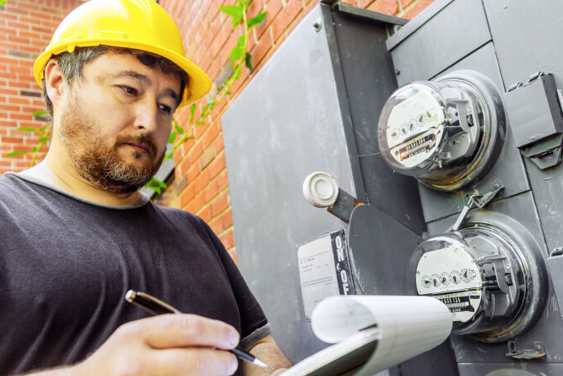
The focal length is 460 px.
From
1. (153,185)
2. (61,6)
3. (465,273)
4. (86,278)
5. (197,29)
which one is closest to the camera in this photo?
(465,273)

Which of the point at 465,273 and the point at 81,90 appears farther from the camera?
the point at 81,90

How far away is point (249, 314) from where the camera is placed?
1214mm

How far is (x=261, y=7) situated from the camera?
1766 millimetres

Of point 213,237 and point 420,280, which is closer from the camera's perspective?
point 420,280

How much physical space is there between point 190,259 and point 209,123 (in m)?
1.19

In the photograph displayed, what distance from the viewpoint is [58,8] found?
5.09 meters

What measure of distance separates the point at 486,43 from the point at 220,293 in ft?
2.58

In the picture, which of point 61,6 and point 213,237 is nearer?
point 213,237

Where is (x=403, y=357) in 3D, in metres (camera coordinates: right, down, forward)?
(0.14, 0.19, 0.52)

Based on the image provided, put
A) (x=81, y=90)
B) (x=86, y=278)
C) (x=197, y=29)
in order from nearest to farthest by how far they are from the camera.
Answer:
(x=86, y=278), (x=81, y=90), (x=197, y=29)

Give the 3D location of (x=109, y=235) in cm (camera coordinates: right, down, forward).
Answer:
(-38, 11, 103)

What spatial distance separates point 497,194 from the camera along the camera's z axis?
32.2 inches

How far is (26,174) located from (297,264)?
0.67 meters

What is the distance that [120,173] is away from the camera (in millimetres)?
1115

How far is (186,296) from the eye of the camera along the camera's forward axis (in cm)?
107

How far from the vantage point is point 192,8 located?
2457mm

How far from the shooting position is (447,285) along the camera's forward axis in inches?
30.8

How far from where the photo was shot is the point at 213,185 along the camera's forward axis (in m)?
2.13

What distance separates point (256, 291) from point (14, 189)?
66 centimetres

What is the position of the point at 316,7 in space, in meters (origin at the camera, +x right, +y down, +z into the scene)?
(0.07, -0.39, 1.01)

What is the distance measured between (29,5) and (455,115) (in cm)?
537

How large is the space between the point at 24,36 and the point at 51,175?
4445 mm
